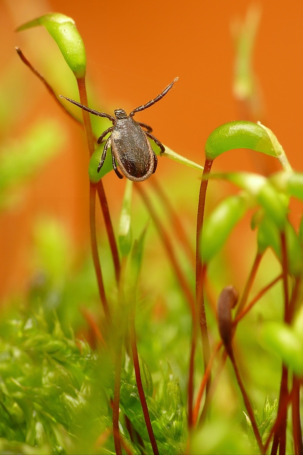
- How far off is the curved green bud located at (244, 141) from whoever took this picture? No need to be exact.
- Around 3 centimeters.
